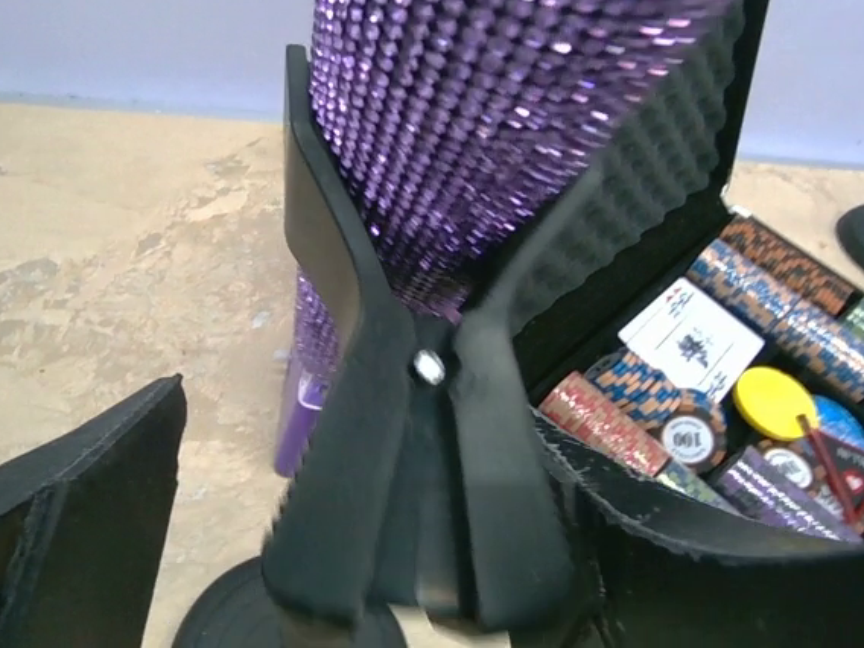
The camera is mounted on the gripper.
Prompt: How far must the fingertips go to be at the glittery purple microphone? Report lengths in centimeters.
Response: 10.0 centimetres

